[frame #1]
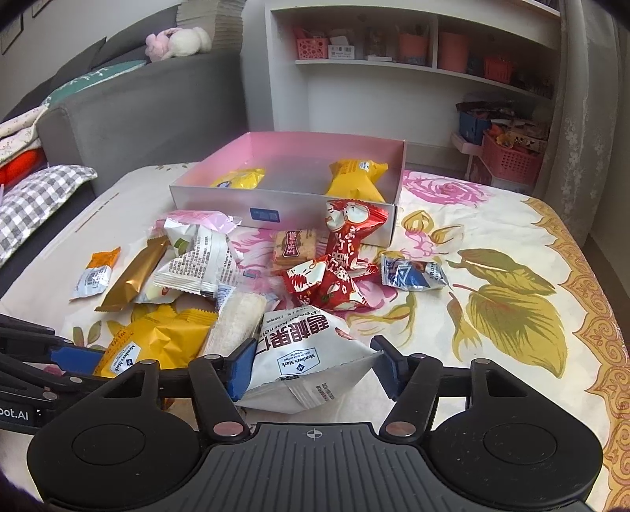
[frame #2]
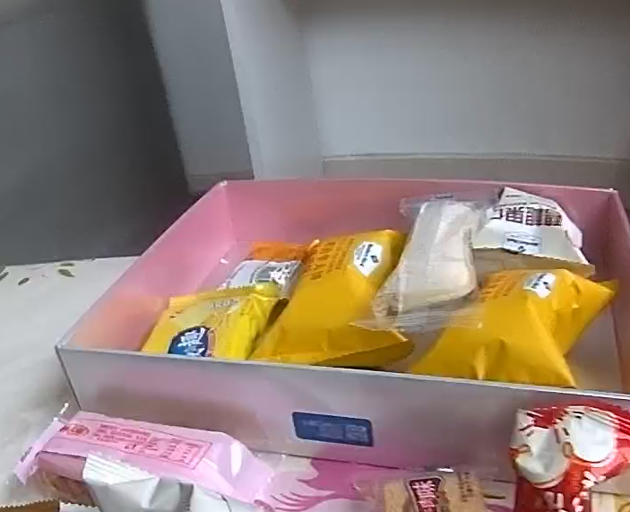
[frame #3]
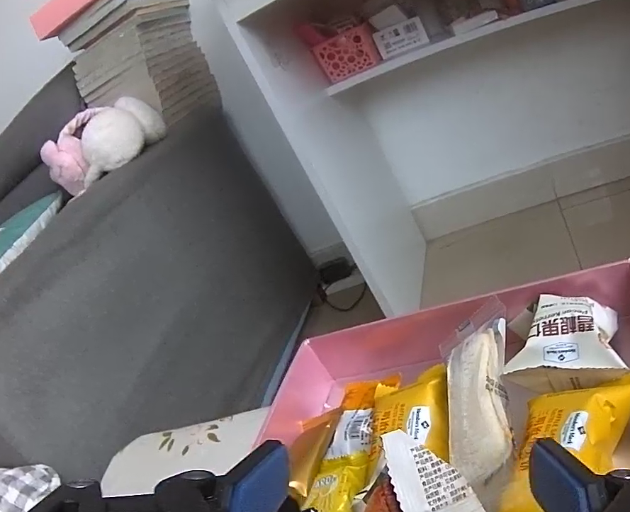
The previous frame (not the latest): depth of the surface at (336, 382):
240 mm
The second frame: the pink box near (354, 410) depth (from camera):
243 mm
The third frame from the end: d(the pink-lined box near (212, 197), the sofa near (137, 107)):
523 mm
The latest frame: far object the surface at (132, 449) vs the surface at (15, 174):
the surface at (15, 174)
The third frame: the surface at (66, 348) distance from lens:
613 mm
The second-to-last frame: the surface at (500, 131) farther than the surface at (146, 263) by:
872 mm
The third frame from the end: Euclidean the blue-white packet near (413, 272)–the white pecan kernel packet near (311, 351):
135 mm
